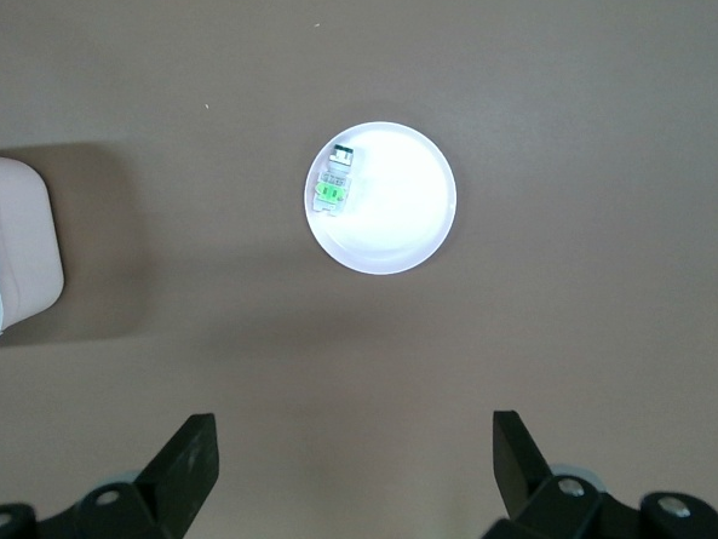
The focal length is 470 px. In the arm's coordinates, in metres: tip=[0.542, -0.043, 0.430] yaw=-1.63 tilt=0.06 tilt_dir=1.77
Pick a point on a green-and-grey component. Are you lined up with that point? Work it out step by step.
Green-and-grey component: pixel (331, 193)
Going straight down, the gripper lands at: (394, 252)
Offset right in the image ≈ -0.074 m
Offset up in the image ≈ 0.076 m
Image right, in the arm's axes = (cos(yaw), sin(yaw)) = (cos(-1.63), sin(-1.63)) = (-0.059, -0.998)
Image up, in the arm's axes = (-sin(yaw), cos(yaw)) = (0.998, -0.059)
Move = offset right · image right + offset up · image up = -0.074 · (-0.059, -0.998) + 0.076 · (0.998, -0.059) = (0.080, 0.069) m
Goal = tip + move = (0.542, -0.043) + (0.080, 0.069) = (0.622, 0.026) m
Distance to move = √(0.080² + 0.069²) = 0.106 m
Lined up (within 0.02 m)? 0.106 ≥ 0.02, so no
